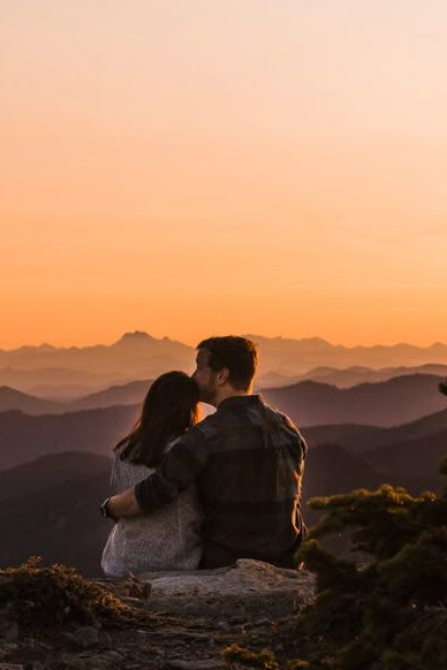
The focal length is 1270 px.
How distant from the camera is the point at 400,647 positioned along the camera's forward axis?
499 centimetres

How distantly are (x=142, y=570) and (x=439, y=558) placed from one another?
4.31 metres

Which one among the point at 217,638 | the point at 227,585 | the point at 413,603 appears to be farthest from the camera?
the point at 227,585

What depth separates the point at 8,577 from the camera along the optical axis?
742cm

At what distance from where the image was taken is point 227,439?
881 cm

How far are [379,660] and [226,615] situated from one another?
112 inches

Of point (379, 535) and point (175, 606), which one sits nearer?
point (379, 535)

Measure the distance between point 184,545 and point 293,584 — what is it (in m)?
0.90

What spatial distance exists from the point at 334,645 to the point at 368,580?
1215 mm

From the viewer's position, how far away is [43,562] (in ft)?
26.7

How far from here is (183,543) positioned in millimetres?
9082

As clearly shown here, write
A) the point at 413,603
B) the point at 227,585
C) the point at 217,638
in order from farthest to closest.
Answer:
1. the point at 227,585
2. the point at 217,638
3. the point at 413,603

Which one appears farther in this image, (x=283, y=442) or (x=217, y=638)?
(x=283, y=442)

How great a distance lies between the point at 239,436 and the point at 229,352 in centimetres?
61

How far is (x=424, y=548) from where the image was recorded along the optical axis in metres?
5.11

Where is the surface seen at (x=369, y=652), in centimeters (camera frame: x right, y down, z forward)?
(60, 131, 526)

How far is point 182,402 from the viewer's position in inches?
352

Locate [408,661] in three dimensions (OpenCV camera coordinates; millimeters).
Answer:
(686, 1212, 4738)

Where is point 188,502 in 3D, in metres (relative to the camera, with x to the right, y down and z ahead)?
(-0.25, 1.18, 8.97)

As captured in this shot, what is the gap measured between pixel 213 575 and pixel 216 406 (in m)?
1.19

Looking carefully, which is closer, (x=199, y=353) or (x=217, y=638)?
(x=217, y=638)

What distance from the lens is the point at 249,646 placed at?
6968mm

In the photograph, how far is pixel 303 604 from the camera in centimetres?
773
